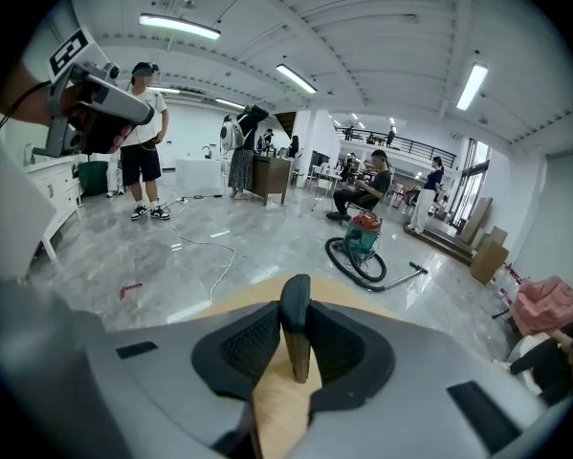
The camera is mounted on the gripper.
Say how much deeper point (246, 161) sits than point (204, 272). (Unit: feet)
4 ft
